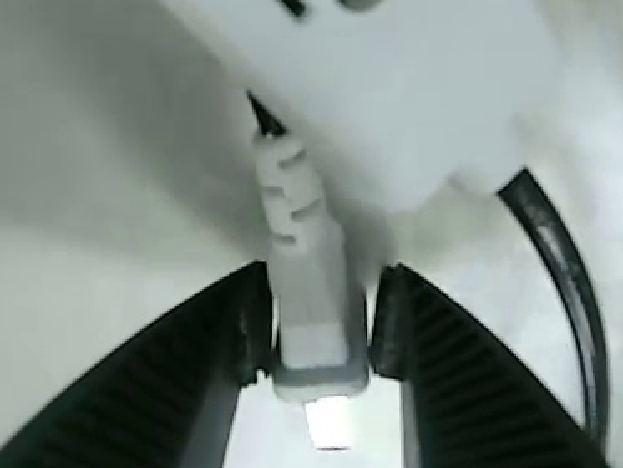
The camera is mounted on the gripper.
The white moulded plug at (311, 283) has a depth from the camera of 11.5 cm.
In camera coordinates, pixel (461, 243) has a depth of 12.1 cm.
The real-world distance between pixel (124, 432) and pixel (381, 238) is approximately 5.0 cm.
Along the camera's viewing axis, pixel (19, 102) is 10.9 cm out.
